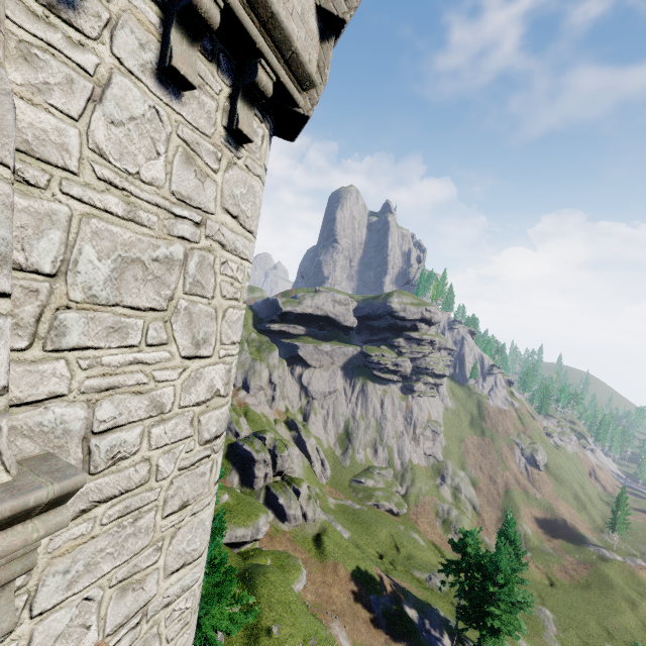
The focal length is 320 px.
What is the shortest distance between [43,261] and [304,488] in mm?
43307

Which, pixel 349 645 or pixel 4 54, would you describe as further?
pixel 349 645

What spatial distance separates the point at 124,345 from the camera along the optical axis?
3244mm

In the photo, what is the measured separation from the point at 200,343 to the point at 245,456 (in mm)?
41310

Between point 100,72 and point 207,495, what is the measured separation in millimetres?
5129

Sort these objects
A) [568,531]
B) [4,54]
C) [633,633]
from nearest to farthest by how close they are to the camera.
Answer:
[4,54]
[633,633]
[568,531]

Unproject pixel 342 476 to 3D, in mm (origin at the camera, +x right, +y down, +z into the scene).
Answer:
(4079, 31900, 66938)

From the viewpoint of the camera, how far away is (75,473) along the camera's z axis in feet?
8.21

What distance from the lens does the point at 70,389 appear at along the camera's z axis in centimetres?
284

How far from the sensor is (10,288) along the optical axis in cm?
224

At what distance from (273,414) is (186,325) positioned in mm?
64312

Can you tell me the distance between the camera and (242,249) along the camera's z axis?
4.67 meters

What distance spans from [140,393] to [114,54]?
314 cm

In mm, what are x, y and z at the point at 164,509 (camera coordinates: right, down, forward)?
(-2011, 2356, 4086)

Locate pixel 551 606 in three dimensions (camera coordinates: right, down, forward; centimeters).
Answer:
(3477, 4306, 4912)

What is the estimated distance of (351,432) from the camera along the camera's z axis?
7394 cm

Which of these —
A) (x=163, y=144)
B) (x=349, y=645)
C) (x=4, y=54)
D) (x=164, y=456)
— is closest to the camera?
(x=4, y=54)

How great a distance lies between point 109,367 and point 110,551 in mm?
2063

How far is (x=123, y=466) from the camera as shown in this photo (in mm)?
3457

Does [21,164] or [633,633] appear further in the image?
[633,633]

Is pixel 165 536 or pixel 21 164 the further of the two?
pixel 165 536

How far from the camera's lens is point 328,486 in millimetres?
63688

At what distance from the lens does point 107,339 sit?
3.08m
